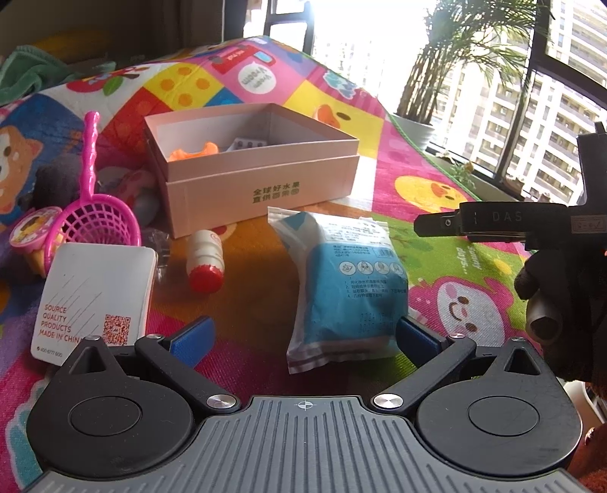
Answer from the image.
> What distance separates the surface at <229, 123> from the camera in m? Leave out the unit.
0.372
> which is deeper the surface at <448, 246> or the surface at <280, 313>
surface at <448, 246>
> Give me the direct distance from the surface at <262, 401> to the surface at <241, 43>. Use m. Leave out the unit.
0.645
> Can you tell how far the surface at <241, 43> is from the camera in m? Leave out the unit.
0.477
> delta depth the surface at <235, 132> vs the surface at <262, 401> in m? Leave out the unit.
0.322
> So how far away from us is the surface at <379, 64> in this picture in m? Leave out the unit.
2.039
